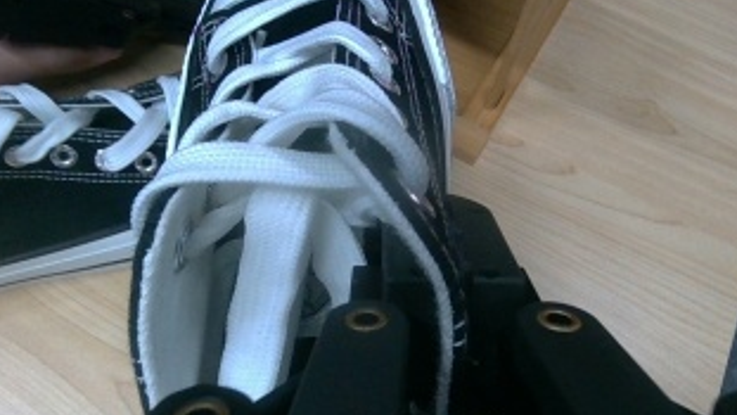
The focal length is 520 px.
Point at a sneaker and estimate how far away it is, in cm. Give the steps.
Pixel: (13, 181)
Edges: (23, 85), (31, 277)
Size in pixels = sqrt((31 - 23)**2 + (277 - 85)**2) = 192 px
Physical size ~ 8.5 cm
Depth = focal length * physical size / size in pixels = 520 * 8.5 / 192 = 23.0 cm
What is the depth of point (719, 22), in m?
0.368
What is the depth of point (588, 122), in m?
0.318
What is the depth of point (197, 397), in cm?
6.0
